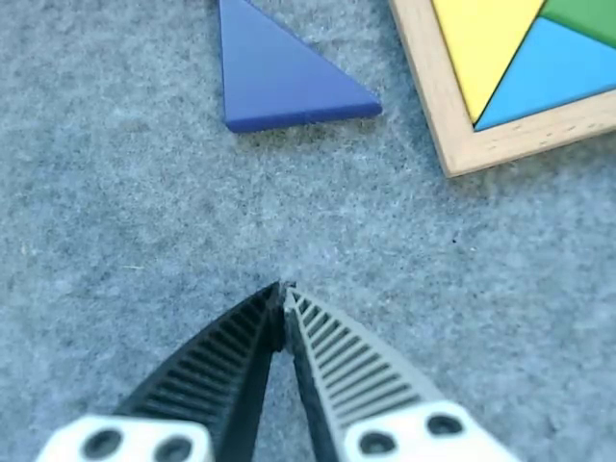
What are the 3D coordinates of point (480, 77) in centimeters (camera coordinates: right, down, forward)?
(4.6, -4.1, 11.7)

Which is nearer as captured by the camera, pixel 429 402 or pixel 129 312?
pixel 429 402

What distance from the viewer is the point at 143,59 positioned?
14.8 centimetres

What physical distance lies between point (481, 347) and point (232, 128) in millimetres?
97

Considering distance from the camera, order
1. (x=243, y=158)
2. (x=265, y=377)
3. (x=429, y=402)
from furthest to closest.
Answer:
(x=243, y=158) → (x=265, y=377) → (x=429, y=402)

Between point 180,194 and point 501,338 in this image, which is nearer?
point 501,338

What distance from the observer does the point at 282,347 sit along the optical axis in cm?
12.3

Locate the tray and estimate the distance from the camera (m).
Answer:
(439, 97), 0.119 m

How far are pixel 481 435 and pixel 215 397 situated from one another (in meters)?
0.049

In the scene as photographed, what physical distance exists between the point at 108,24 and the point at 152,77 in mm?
26

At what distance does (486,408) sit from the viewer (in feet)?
0.398

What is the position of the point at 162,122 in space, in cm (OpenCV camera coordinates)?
(-4.9, -3.6, 14.5)

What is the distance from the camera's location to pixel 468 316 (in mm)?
124

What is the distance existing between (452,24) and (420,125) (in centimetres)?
2.8

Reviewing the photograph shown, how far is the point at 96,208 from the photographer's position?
14.8 centimetres

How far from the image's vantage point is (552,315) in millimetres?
120

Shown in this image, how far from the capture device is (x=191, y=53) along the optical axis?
14.5 cm

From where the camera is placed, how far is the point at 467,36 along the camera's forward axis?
0.118 metres
